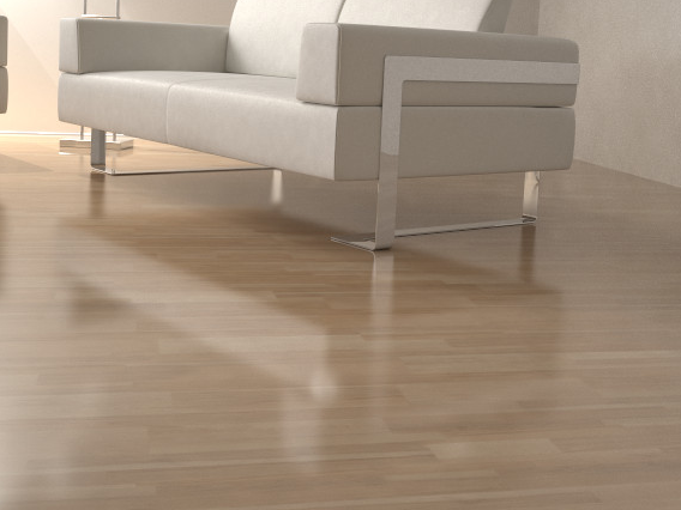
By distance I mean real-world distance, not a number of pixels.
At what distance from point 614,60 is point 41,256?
325 centimetres

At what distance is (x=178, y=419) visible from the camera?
1488mm

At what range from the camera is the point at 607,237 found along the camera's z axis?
10.0 feet

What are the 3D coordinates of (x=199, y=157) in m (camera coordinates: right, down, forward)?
(-0.62, -0.43, 4.65)

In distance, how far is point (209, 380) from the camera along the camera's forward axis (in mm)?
1658

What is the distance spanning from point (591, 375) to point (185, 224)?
152 centimetres

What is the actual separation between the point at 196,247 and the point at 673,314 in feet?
3.84

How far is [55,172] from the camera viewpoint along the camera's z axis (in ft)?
12.9

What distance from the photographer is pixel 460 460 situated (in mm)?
1381

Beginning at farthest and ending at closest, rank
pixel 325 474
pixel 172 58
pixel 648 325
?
pixel 172 58 → pixel 648 325 → pixel 325 474

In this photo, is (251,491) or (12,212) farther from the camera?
(12,212)

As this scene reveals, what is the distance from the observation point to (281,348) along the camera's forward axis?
72.2 inches

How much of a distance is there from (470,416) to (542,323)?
573 millimetres

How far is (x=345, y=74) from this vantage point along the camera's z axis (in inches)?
101

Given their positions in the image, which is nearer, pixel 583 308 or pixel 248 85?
pixel 583 308

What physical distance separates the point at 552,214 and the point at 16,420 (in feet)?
7.59

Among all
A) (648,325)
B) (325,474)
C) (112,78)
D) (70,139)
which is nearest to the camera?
(325,474)

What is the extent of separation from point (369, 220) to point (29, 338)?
1492mm

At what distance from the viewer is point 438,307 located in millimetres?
2166

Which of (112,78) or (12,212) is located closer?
(12,212)

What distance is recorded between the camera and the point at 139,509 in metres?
1.21

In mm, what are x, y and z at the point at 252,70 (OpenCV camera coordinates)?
(-336, -706, 3967)

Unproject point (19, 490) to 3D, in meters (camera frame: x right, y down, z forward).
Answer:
(-0.36, 0.27, 1.25)
